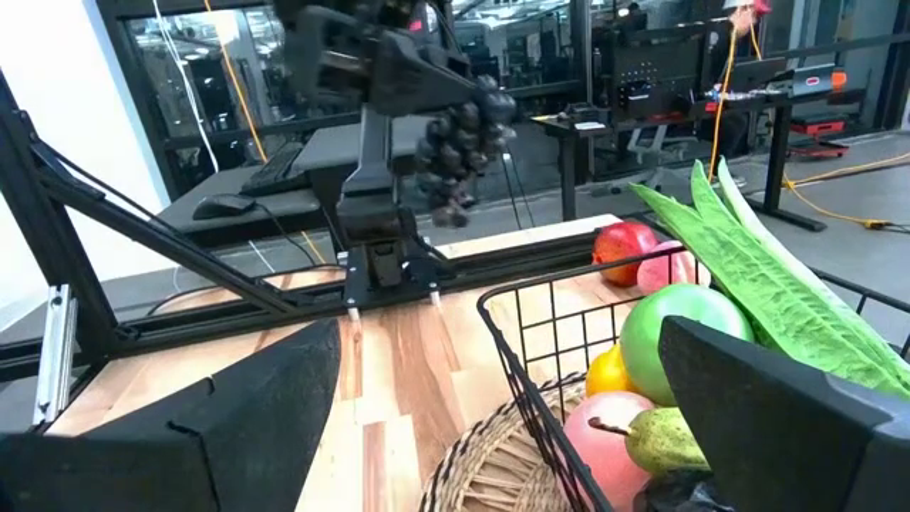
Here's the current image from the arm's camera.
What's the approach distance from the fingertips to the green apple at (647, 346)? roughly 5.5 inches
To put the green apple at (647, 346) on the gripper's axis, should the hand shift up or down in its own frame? down
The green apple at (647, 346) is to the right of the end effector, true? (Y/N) Y
